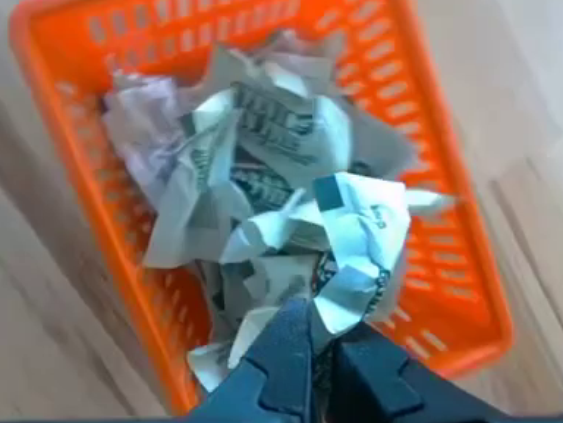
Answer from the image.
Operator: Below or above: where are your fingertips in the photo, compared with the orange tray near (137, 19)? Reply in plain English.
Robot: The fingertips appear below the orange tray near (137, 19) in the photo.
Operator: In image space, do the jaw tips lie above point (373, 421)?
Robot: Yes.
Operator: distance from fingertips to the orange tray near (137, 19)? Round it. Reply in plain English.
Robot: From the fingertips, the distance to the orange tray comes to 4 inches.
